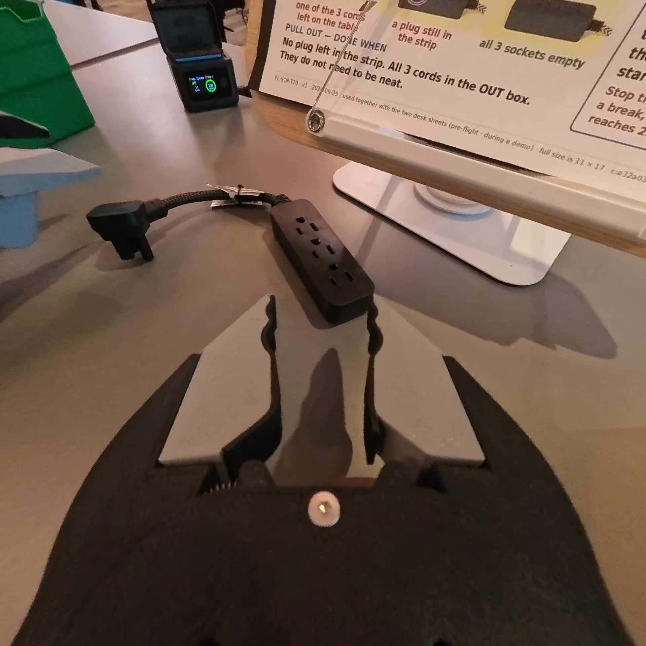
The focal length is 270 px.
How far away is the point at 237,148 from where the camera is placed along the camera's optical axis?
0.33 meters

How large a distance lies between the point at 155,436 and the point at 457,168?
0.597ft

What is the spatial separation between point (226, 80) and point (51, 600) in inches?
19.27

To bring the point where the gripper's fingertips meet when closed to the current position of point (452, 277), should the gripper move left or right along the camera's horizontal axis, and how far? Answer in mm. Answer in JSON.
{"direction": "right", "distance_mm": 110}

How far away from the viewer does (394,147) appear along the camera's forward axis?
0.16 meters

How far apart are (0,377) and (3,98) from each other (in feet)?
0.96

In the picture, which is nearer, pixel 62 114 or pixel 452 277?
pixel 452 277

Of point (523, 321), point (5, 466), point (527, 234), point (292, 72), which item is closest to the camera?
point (5, 466)

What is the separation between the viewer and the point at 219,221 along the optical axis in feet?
0.84

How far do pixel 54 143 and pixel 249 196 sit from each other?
270 mm

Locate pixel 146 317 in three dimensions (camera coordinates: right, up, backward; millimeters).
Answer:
(-130, 4, -199)

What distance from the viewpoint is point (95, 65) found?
1.464 ft

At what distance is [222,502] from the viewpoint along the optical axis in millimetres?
50

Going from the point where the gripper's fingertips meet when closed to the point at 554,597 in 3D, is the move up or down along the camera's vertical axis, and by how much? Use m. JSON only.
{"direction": "down", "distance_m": 0.055}

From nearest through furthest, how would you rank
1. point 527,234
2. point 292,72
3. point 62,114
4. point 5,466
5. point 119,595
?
point 119,595 < point 5,466 < point 292,72 < point 527,234 < point 62,114

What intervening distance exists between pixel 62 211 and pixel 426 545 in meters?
0.37

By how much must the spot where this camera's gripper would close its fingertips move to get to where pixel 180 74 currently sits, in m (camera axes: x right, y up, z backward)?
(-0.175, 0.292, -0.182)

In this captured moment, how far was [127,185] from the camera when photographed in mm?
282

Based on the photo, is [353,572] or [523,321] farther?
[523,321]

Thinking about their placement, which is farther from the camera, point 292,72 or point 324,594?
point 292,72

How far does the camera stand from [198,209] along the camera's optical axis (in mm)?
266

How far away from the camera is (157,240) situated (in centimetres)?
24.1

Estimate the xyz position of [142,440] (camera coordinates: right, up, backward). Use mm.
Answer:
(-43, -28, -65)

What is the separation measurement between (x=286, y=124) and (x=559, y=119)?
0.535 ft

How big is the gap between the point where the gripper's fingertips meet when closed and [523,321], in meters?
0.17

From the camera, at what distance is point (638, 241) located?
136 mm

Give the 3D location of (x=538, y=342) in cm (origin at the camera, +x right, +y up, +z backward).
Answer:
(15.8, -1.4, -19.9)
